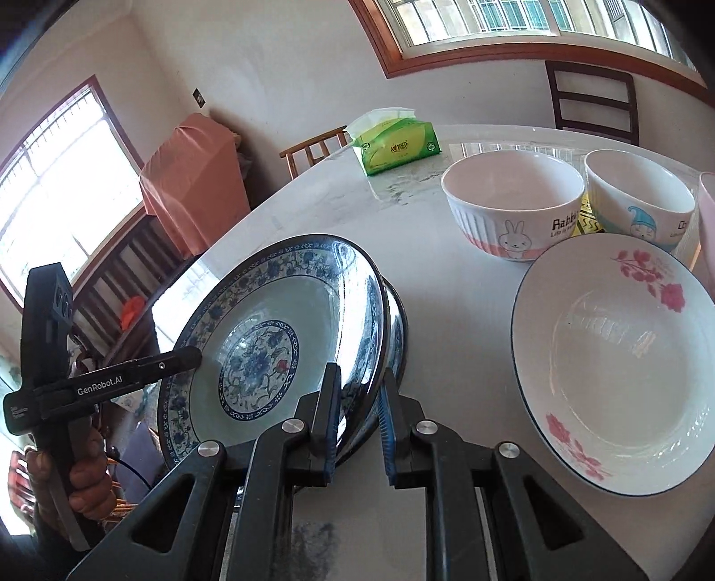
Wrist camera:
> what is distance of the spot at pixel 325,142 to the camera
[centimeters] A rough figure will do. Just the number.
133
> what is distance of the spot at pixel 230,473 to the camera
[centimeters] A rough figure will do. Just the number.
6
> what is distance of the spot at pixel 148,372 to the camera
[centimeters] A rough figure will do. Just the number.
16
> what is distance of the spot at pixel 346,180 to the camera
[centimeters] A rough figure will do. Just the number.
45
